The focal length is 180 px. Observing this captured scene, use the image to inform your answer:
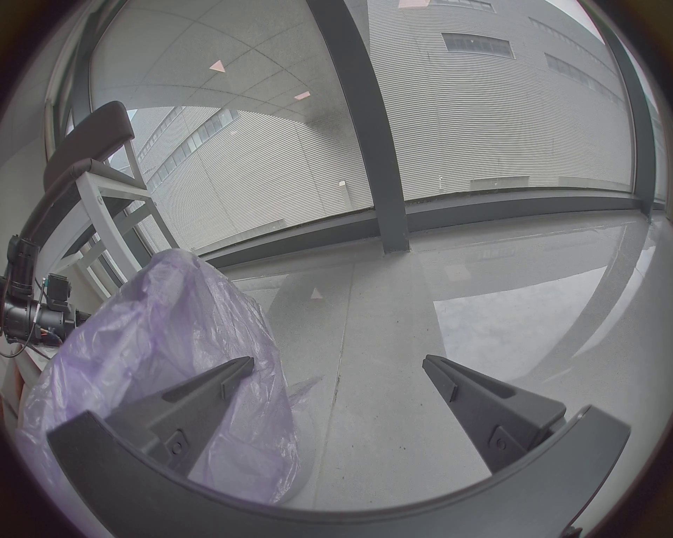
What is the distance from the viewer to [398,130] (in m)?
0.38

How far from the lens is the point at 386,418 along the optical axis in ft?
0.57

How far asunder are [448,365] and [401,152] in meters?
0.51

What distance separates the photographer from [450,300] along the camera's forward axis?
0.881ft

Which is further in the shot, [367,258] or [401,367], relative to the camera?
[367,258]

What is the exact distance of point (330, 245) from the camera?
53.8 centimetres

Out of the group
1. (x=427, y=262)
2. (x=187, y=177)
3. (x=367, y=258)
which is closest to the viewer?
(x=427, y=262)

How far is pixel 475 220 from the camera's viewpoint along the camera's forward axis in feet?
1.31

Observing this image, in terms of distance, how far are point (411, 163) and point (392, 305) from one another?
381mm

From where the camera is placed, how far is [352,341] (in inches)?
10.89

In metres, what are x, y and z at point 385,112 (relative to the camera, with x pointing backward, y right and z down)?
(-0.242, 0.086, -0.265)

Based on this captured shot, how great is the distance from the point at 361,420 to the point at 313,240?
1.512 ft

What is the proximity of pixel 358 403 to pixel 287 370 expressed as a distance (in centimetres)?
12.4

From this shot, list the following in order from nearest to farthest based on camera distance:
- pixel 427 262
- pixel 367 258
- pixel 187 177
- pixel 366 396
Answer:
pixel 366 396
pixel 427 262
pixel 367 258
pixel 187 177

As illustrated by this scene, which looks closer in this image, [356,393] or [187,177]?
[356,393]

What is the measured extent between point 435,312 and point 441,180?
37.9 cm

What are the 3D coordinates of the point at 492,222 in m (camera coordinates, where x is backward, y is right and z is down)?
(-0.377, 0.414, -0.123)

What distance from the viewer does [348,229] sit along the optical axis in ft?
1.63

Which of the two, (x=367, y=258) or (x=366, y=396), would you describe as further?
(x=367, y=258)

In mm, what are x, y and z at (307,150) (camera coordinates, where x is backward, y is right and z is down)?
(-451, -75, -333)

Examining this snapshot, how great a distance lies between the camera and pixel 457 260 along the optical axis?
12.88 inches

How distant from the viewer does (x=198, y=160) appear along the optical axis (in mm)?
502

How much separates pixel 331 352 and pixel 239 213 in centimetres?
60.0
